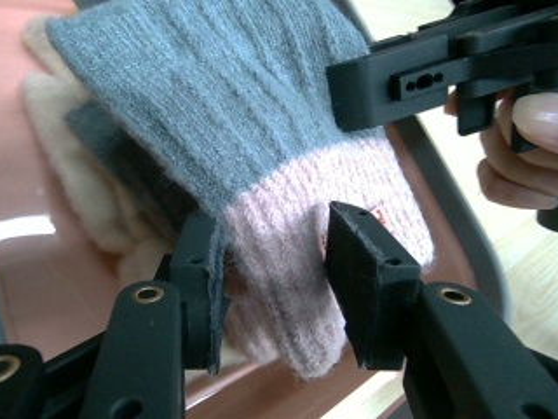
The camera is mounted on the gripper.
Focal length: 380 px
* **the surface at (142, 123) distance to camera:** 11.2 cm
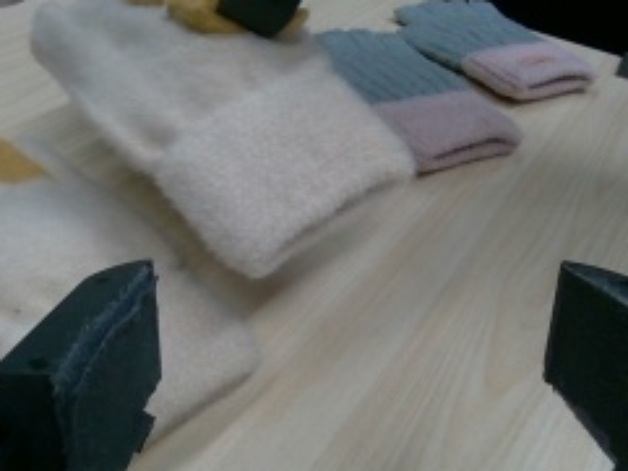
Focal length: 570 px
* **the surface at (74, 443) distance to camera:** 6.6 cm
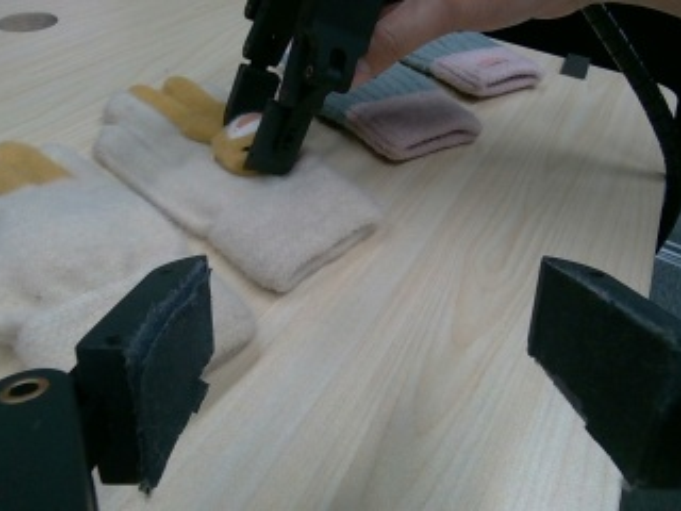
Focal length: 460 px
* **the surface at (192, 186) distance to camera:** 23.6 cm
